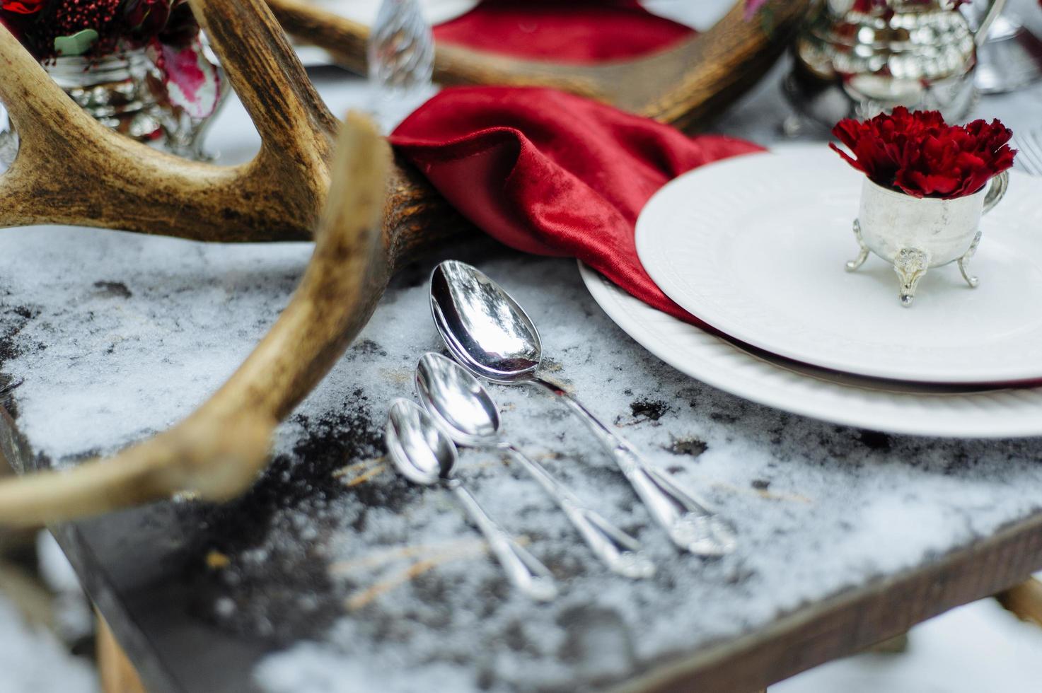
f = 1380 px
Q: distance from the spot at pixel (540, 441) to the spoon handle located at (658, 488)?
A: 6.9 cm
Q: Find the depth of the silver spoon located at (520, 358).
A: 69.2 cm
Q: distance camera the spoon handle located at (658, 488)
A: 60.6 cm
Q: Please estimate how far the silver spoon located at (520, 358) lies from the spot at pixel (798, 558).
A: 18.2 cm
